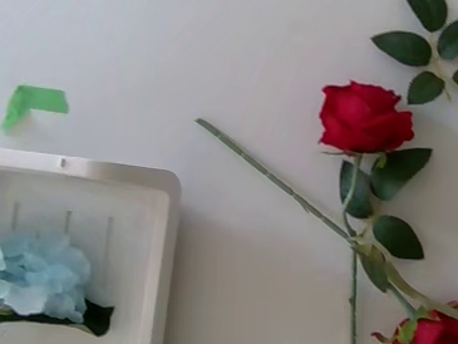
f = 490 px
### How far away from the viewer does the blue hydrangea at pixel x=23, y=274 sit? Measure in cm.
about 42.3 centimeters

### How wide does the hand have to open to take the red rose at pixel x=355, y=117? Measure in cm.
about 7.7 centimeters

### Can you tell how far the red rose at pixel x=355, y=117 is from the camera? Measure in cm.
about 41.5 centimeters

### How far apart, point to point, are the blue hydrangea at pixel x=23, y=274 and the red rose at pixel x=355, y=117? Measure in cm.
about 31.7 centimeters

